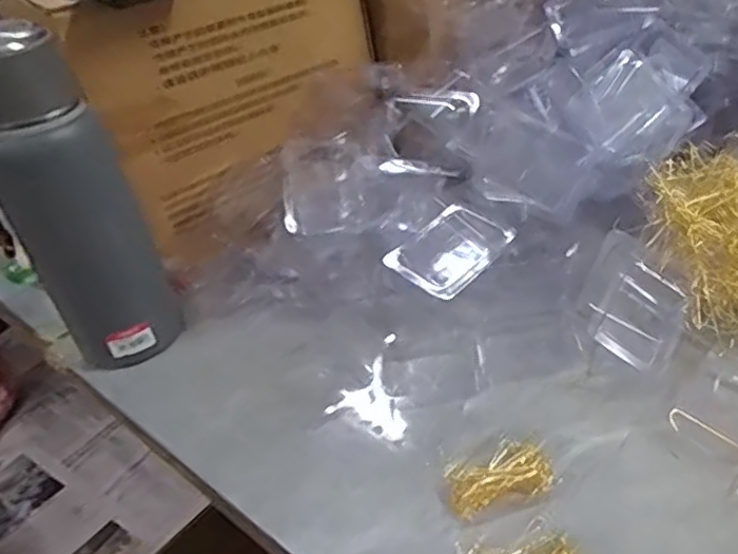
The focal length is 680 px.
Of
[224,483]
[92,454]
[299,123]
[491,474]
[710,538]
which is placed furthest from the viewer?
[92,454]

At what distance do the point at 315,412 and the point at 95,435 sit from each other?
647 millimetres

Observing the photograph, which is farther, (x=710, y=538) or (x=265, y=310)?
(x=265, y=310)

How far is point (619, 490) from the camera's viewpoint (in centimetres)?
46.4

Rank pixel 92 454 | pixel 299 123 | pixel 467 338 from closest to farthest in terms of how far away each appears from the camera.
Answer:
pixel 467 338
pixel 299 123
pixel 92 454

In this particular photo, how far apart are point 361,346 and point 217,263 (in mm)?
158

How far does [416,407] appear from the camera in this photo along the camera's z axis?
556mm

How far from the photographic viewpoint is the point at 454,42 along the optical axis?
0.685 meters

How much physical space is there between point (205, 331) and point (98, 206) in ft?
0.476

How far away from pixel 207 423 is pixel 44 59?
393mm

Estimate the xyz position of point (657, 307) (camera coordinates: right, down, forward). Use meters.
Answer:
(0.234, 0.026, 0.519)

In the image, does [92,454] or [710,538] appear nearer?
[710,538]

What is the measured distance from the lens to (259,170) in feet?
2.431

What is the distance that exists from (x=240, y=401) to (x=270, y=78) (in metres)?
0.317

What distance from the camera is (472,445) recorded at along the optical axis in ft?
1.681

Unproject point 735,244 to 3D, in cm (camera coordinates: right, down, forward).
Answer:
(29.8, -2.5, 50.3)

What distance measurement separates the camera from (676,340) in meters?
0.515

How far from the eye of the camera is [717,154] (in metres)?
0.512

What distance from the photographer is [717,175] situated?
1.666 feet

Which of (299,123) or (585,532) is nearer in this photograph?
(585,532)

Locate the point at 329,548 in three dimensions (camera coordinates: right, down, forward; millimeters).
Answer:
(-21, 179, 481)

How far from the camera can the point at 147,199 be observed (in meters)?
0.697

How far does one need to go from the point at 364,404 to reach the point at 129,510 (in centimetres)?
55.9
